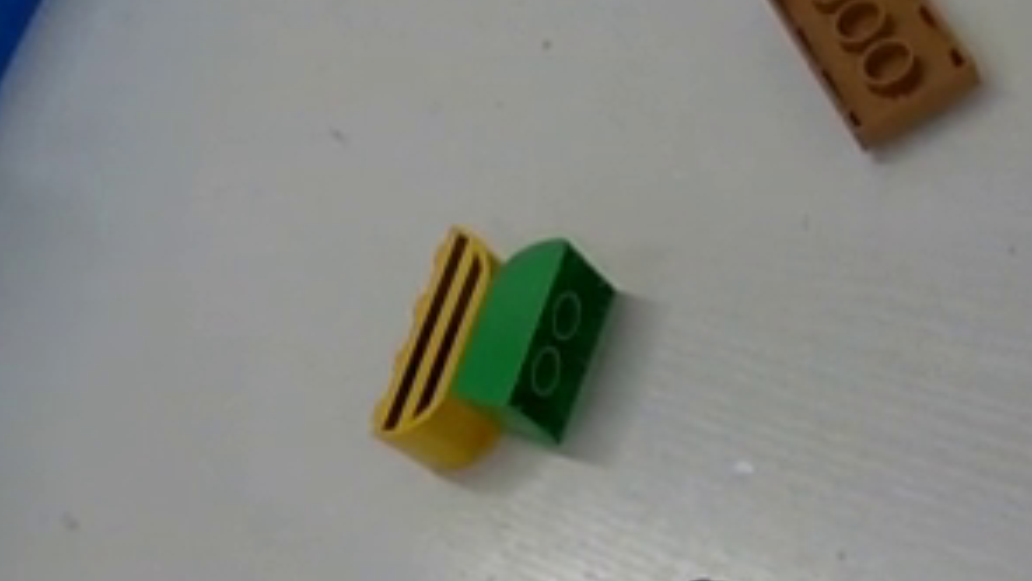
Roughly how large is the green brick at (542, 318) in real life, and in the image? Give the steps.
Physical span ≈ 4.9 cm
Edge pixels: (504, 421), (569, 247)
Span in the image = sqrt((569 - 504)^2 + (421 - 247)^2) = 186 px
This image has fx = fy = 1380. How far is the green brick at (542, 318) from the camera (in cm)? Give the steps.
Depth = focal length * physical span / span in the image = 1380 * 4.9 / 186 = 36.4 cm
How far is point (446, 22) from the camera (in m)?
0.450
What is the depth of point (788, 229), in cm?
35.4
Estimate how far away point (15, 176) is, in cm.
55.9
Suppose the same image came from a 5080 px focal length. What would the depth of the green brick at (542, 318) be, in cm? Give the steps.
Depth = focal length * physical span / span in the image = 5080 * 4.9 / 186 = 133.8 cm
